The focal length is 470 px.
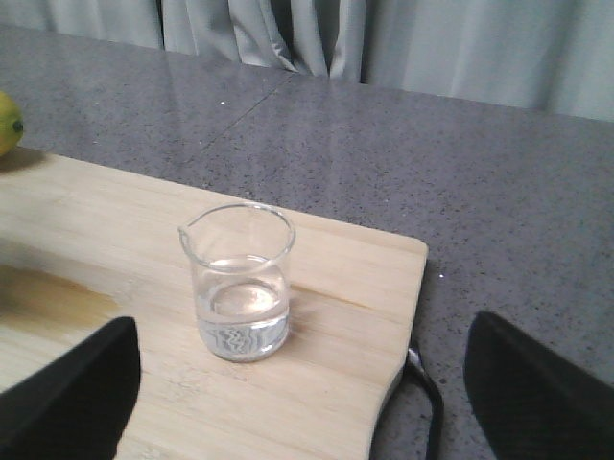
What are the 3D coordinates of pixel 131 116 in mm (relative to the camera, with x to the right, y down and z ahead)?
(-182, -106, 482)

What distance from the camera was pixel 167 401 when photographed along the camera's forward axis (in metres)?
0.20

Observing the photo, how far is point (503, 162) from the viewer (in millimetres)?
435

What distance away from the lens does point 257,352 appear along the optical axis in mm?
215

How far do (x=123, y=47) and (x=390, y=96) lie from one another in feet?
1.27

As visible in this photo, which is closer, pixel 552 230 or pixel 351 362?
pixel 351 362

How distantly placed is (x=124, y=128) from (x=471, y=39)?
1.263 ft

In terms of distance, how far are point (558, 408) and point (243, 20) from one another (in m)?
0.61

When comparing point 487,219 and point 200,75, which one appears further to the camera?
point 200,75

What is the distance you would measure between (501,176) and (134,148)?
0.33m

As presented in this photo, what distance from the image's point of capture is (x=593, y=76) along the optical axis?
0.52m

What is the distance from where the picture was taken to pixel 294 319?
241 mm

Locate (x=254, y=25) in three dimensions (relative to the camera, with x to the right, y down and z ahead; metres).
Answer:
(-0.071, -0.247, 0.599)

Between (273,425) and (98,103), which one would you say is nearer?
(273,425)

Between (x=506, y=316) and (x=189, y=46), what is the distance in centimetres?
55.5

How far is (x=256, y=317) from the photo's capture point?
0.674ft

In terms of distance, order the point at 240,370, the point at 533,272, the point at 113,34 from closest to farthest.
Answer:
the point at 240,370, the point at 533,272, the point at 113,34

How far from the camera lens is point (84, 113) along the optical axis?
0.48 m

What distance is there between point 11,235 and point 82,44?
480mm

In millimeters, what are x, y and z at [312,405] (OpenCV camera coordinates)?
(1, 79, 200)

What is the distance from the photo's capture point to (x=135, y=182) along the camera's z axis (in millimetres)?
344

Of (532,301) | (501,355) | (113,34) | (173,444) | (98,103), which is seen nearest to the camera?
(501,355)

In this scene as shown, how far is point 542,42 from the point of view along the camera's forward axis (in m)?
0.51
